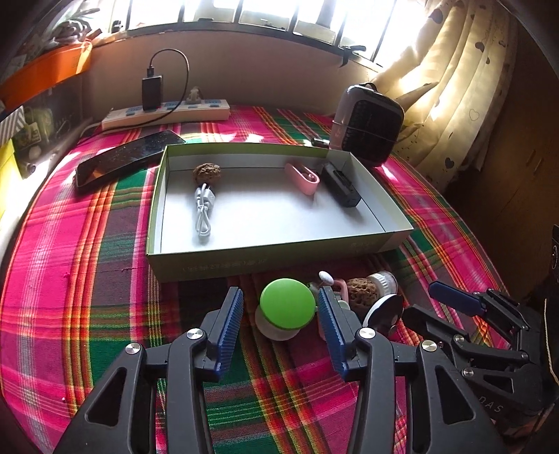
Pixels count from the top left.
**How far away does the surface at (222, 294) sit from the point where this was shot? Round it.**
Roughly 15 centimeters.

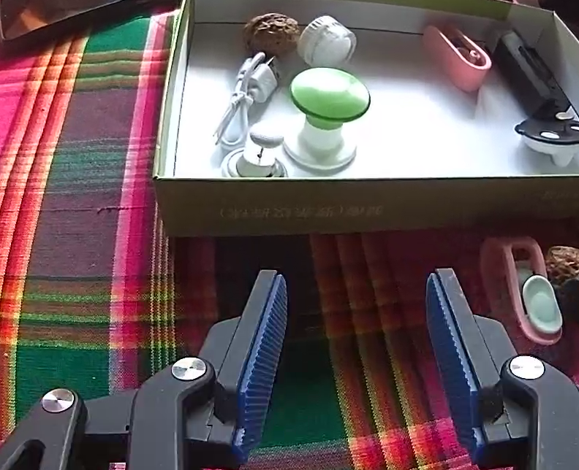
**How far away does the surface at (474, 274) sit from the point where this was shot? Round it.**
Roughly 17 centimeters.

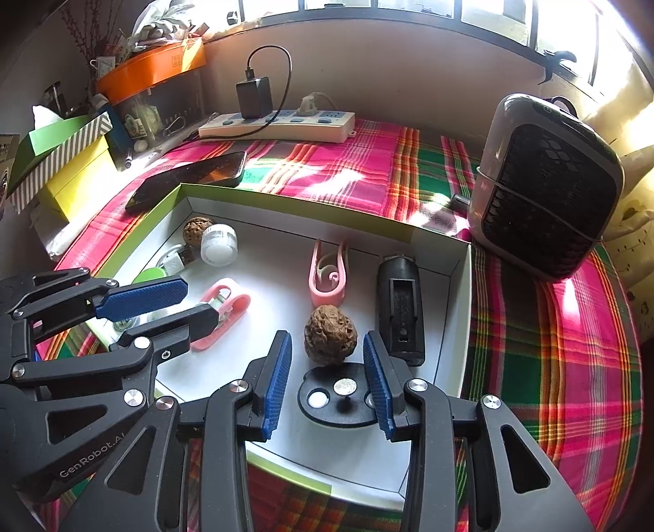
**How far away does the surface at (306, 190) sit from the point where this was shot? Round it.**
Roughly 23 centimeters.

